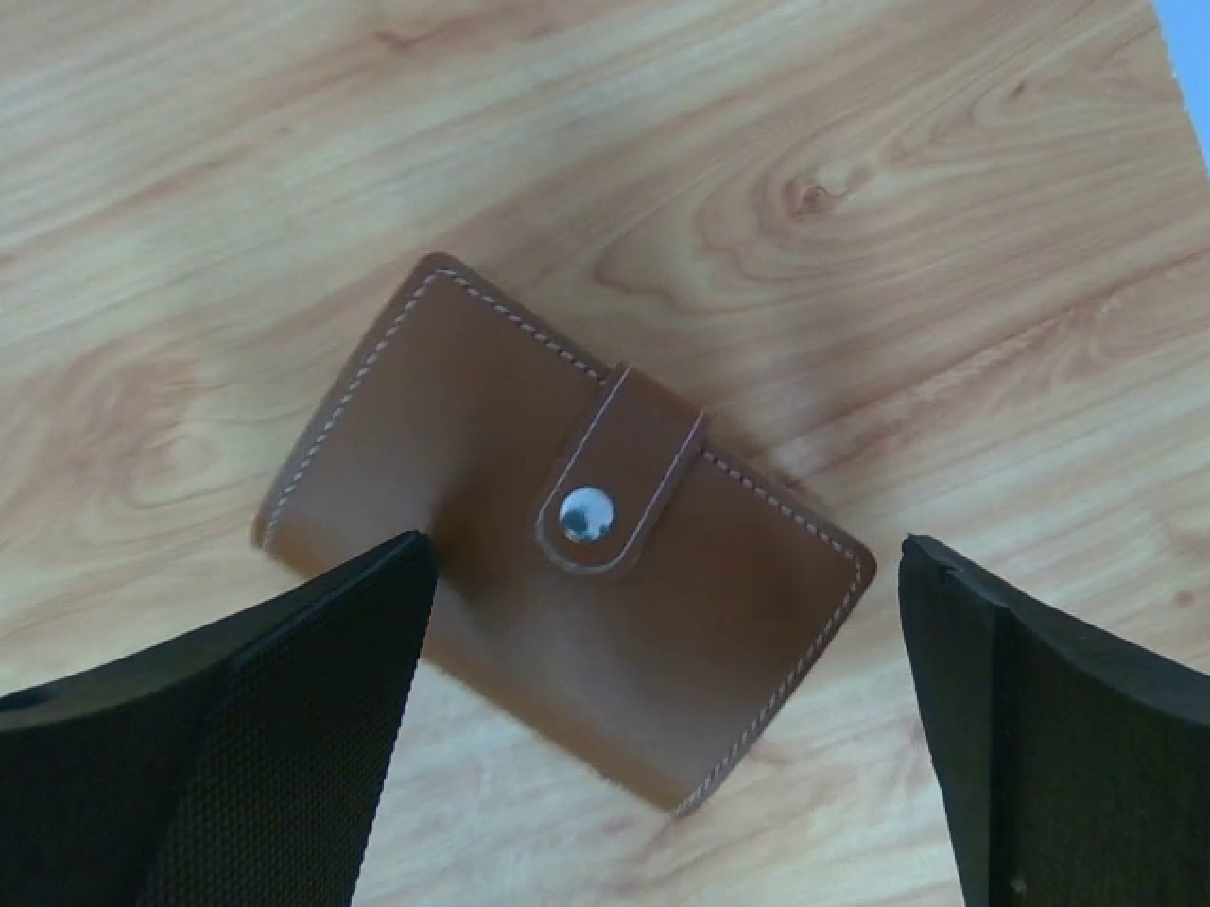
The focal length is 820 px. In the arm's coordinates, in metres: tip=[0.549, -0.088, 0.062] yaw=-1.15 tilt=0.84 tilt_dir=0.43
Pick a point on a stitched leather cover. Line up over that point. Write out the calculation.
Stitched leather cover: pixel (641, 633)
Going straight down, the gripper lands at: (666, 550)
Error right in the picture ≈ -0.004 m
Error up in the picture ≈ -0.017 m
Picture right, in the arm's axes = (cos(yaw), sin(yaw)) = (cos(-1.15), sin(-1.15)) = (0.408, -0.913)
Picture up, in the arm's axes = (-sin(yaw), cos(yaw)) = (0.913, 0.408)
Move = error right × picture right + error up × picture up = -0.004 × (0.408, -0.913) + (-0.017) × (0.913, 0.408) = (-0.017, -0.003) m
Goal = tip + move = (0.549, -0.088) + (-0.017, -0.003) = (0.532, -0.091) m
Length of the move = √((-0.017)² + (-0.003)²) = 0.017 m
Lined up to begin with (within 0.02 m)? 0.017 < 0.02, so yes
